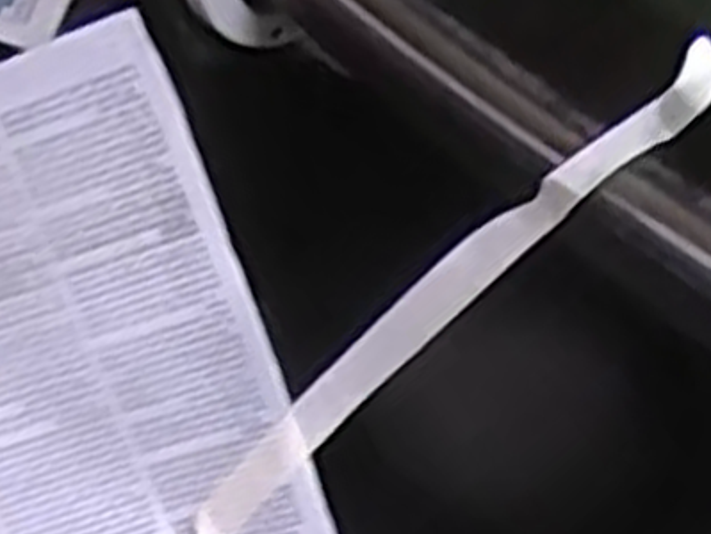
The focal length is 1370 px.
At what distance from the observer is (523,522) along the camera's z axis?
944 mm

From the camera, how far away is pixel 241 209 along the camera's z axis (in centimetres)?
85.0

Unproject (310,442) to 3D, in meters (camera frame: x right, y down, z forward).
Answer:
(-0.018, 0.070, 0.551)

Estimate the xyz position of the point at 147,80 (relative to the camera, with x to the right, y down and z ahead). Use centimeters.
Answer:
(-8.0, -7.2, 53.7)

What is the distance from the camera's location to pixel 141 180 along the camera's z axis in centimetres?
54.7

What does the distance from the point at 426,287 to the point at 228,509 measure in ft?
0.441

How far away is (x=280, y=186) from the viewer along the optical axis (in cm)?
83.6

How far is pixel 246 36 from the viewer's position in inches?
28.69

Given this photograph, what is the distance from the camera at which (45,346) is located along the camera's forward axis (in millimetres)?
576

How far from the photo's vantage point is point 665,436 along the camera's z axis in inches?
35.90

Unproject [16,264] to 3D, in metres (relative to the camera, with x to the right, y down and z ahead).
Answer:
(-0.137, -0.001, 0.569)

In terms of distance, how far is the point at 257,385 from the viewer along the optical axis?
21.90 inches

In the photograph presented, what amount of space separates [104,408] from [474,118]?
1.074ft

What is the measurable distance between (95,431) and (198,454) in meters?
0.045

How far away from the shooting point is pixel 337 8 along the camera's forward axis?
2.436 ft
